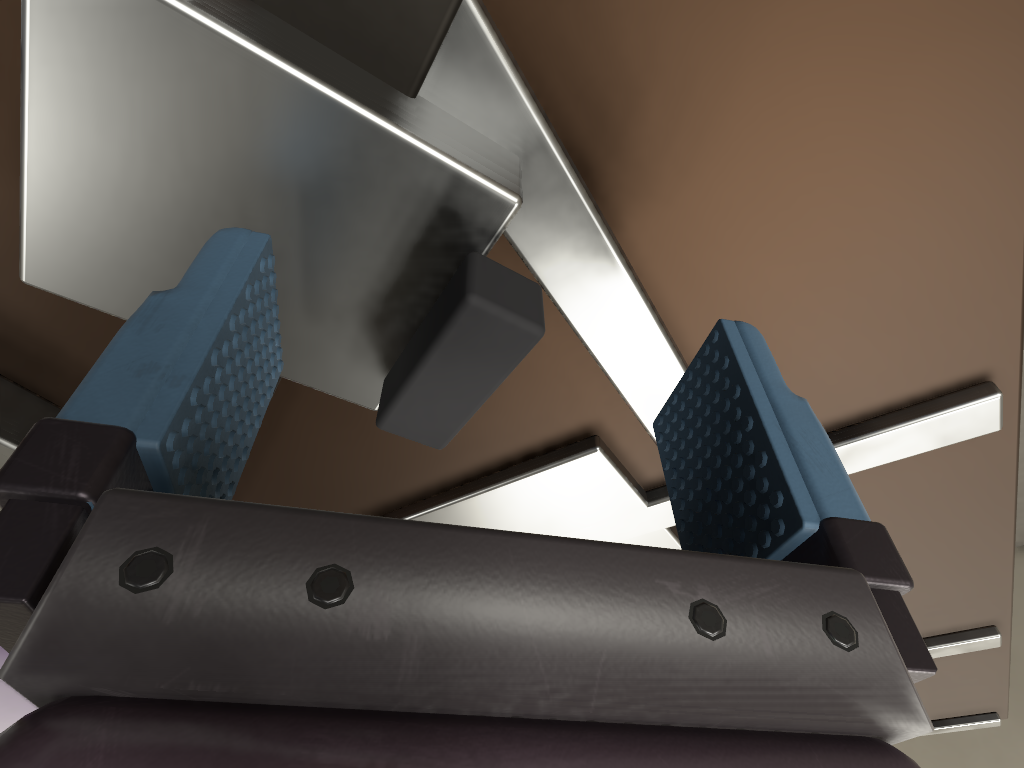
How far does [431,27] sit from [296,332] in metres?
0.076

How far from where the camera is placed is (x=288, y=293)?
13.5cm

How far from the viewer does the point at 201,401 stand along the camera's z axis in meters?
0.087

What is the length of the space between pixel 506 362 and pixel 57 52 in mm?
98

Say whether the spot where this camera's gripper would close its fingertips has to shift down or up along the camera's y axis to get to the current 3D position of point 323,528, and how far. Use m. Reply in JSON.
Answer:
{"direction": "down", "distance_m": 0.026}

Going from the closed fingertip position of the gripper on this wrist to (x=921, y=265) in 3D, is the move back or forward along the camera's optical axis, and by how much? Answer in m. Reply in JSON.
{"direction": "forward", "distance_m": 0.034}

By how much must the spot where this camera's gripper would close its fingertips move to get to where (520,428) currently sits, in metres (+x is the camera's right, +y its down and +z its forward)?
(0.008, 0.026, 0.086)

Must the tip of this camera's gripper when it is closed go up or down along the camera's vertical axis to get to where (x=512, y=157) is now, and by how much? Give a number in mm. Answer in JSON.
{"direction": "up", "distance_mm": 42}

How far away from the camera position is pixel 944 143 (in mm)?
139

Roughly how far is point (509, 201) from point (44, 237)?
0.101 m

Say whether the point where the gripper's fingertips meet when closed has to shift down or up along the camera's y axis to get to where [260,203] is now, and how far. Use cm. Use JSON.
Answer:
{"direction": "up", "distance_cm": 2.8}

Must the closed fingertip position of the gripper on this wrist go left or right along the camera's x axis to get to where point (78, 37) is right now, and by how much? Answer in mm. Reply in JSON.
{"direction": "left", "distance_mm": 69}

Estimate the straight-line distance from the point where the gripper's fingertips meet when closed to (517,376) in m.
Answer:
0.066

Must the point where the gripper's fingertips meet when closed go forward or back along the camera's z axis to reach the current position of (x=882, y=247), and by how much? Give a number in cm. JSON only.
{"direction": "forward", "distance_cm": 2.9}

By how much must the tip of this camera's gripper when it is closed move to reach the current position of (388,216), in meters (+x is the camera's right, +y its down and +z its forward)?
(-0.022, -0.026, -0.010)

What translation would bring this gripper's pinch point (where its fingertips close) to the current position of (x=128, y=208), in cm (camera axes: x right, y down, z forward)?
(-7.6, -2.7, -1.2)

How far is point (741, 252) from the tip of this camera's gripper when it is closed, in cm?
8.1

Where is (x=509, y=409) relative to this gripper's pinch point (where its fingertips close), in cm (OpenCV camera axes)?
(0.4, 1.9, 7.8)

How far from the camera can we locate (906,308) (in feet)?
0.578

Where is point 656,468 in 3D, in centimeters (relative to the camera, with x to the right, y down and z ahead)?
(6.0, 3.5, 23.7)
